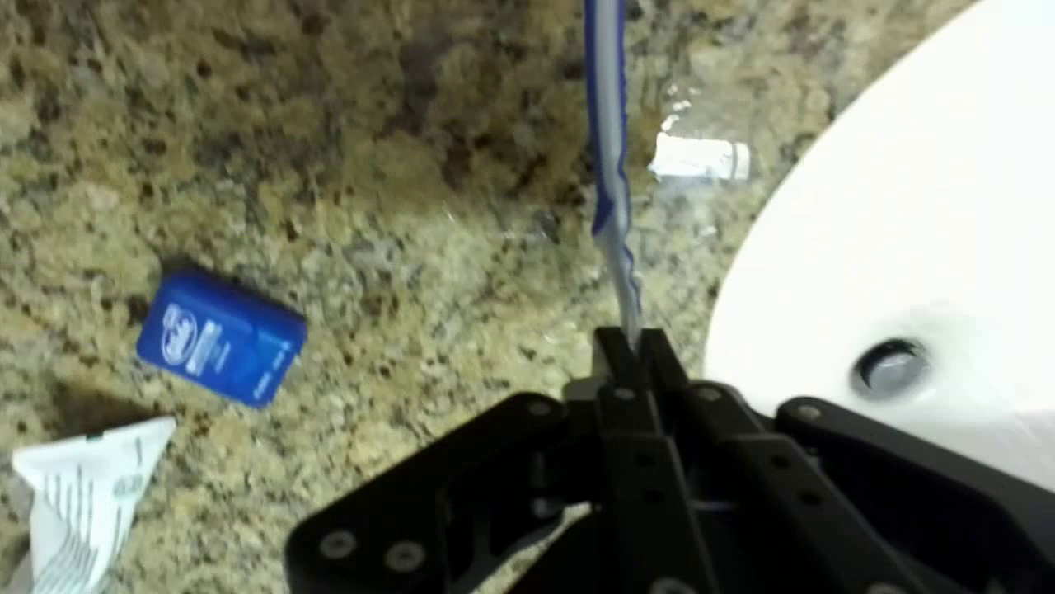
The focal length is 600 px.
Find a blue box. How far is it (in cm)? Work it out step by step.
Location: (220, 337)
Edge pixels: (199, 385), (243, 288)
Apparent size = √((243 - 199)² + (385 - 288)²) = 107 px
Actual size ≈ 3.9 cm
Depth = focal length × actual size / apparent size = 600 × 3.9 / 107 = 21.9 cm
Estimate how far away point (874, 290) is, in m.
0.246
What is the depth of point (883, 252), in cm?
23.2
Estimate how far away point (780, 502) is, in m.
0.088
